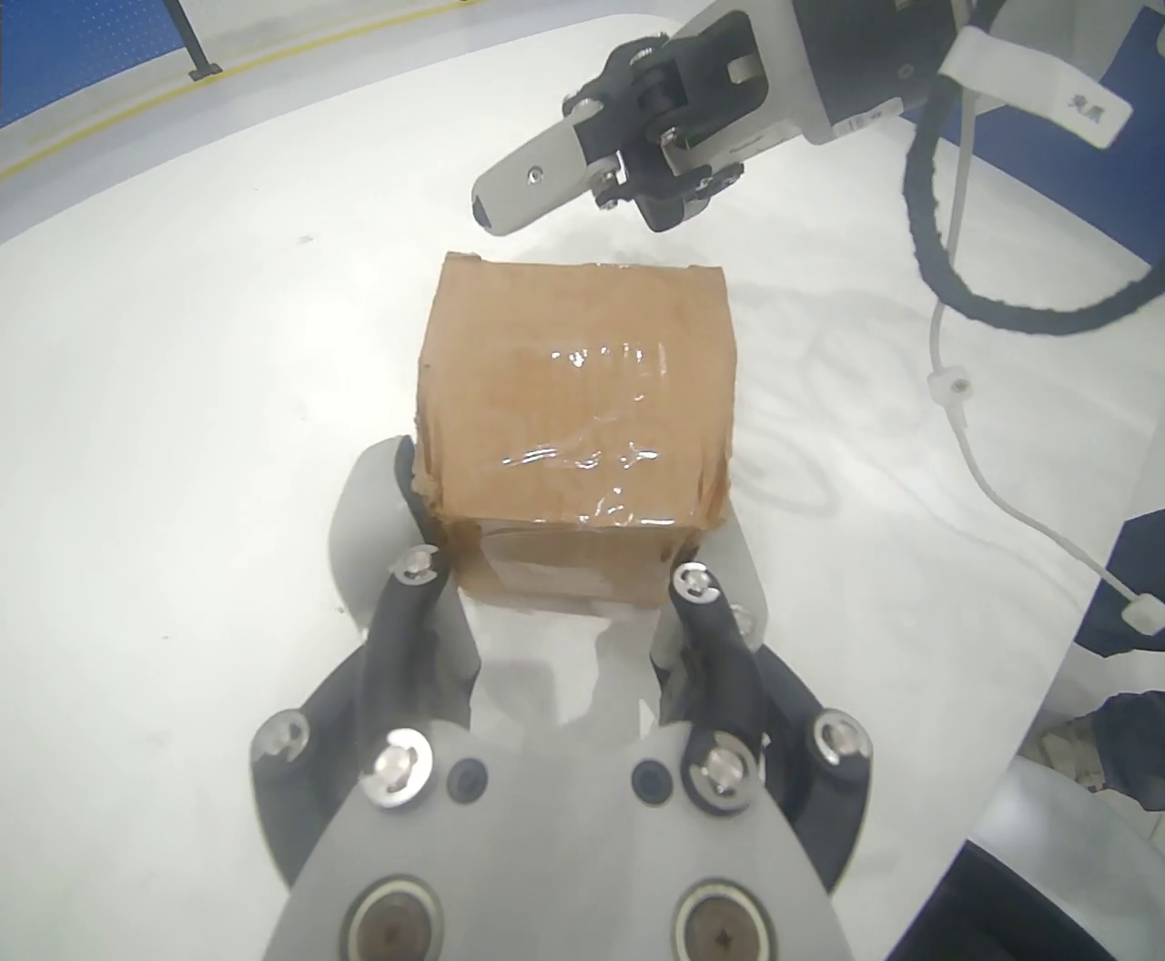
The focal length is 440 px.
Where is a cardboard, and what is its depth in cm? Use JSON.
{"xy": [576, 395], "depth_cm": 10.1}
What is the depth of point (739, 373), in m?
0.21
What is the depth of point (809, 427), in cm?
19.9
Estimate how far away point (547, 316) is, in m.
0.11
